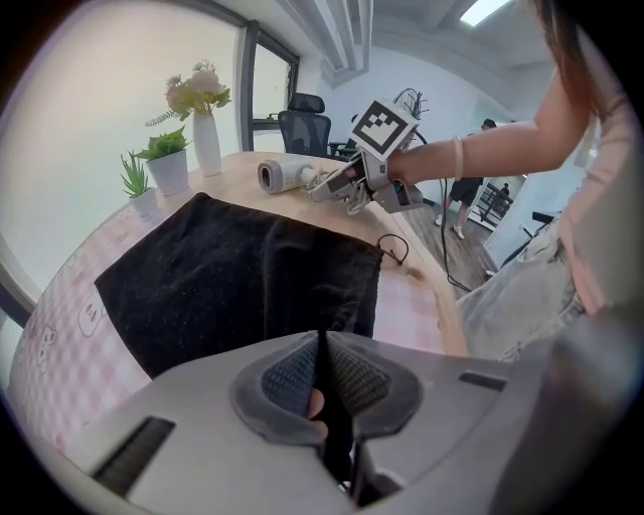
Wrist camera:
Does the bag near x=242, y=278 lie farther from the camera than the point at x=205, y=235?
nope
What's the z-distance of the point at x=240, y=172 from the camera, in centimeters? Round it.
40 cm
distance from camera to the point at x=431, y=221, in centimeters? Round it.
208 cm
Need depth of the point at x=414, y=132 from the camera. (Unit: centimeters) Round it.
14 cm
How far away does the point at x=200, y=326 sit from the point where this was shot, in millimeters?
109 mm
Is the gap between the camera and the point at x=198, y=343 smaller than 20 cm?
yep
